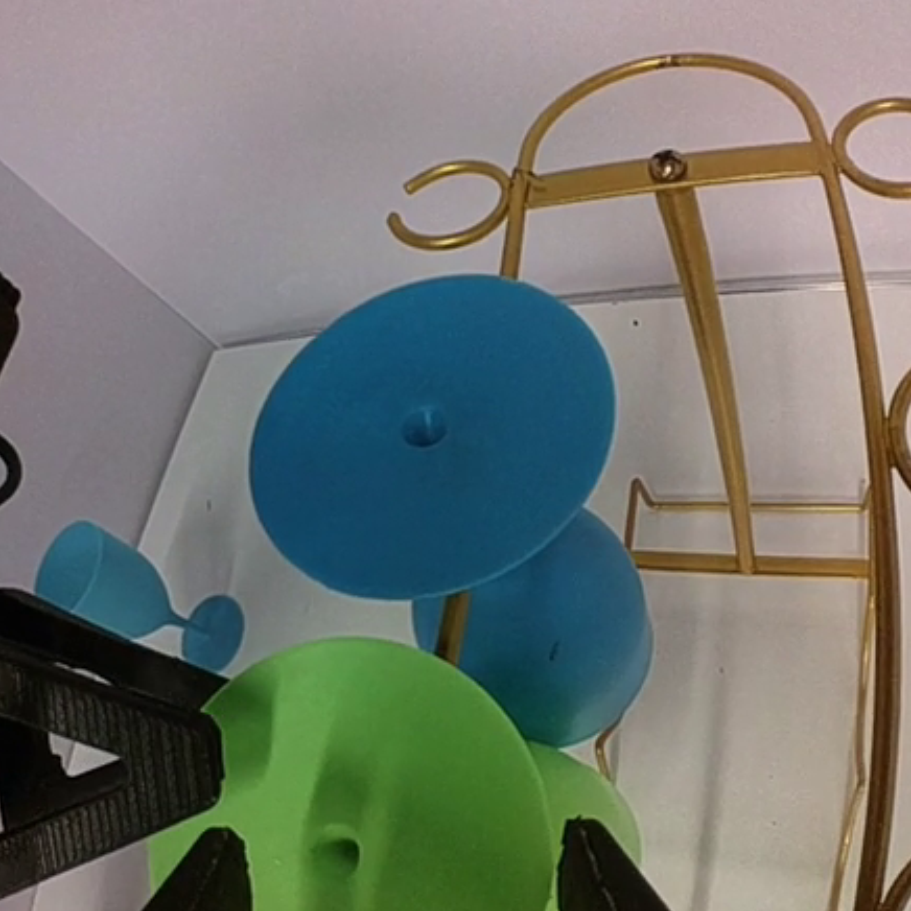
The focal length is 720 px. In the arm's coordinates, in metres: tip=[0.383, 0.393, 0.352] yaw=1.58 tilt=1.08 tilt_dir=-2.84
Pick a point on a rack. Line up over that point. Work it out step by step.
Rack: pixel (675, 174)
Going straight down, the gripper lands at: (442, 865)
Error right in the picture ≈ 0.067 m
Error up in the picture ≈ 0.139 m
Picture right, in the arm's axes = (cos(yaw), sin(yaw)) = (cos(1.58), sin(1.58)) = (-0.009, 1.000)
Picture up, in the arm's axes = (-sin(yaw), cos(yaw)) = (-1.000, -0.009)
Move = error right * picture right + error up * picture up = 0.067 * (-0.009, 1.000) + 0.139 * (-1.000, -0.009) = (-0.140, 0.066) m
New position = tip + move = (0.383, 0.393) + (-0.140, 0.066) = (0.243, 0.459) m
Length of the move = sqrt((-0.140)^2 + 0.066^2) = 0.155 m
Already lined up (within 0.02 m)? 0.155 >= 0.02, so no
